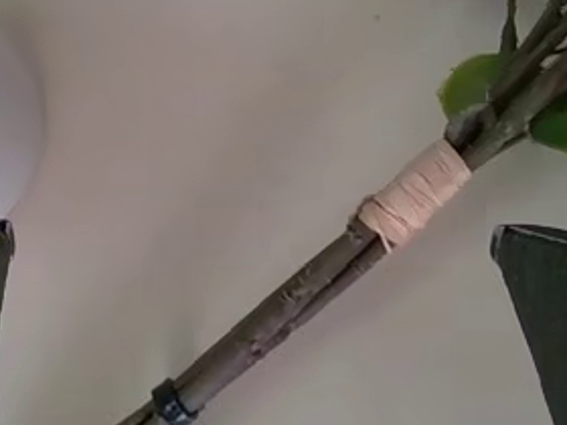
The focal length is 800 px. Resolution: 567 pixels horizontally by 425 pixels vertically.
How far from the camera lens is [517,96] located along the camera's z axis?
7.44 inches

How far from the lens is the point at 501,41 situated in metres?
0.214

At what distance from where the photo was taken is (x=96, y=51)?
0.758 ft

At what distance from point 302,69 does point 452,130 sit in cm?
4.8

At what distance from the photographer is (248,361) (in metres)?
0.192

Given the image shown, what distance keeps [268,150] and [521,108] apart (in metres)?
0.064

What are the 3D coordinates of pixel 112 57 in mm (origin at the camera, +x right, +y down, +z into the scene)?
(-50, -45, 230)

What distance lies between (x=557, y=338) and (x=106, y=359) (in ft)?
0.448

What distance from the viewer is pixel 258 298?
0.205 m

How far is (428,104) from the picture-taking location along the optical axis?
212 mm

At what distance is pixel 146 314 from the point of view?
8.17 inches

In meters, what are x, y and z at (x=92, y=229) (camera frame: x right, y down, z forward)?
(-0.052, 0.005, 0.216)

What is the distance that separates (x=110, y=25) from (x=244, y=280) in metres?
0.088

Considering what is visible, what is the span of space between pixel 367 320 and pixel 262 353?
0.027 m

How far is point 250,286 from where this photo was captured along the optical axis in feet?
0.675

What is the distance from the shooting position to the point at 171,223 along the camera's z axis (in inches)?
8.42

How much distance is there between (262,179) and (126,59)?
0.056 meters

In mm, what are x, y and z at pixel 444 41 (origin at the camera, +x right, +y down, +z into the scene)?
(42, -45, 216)
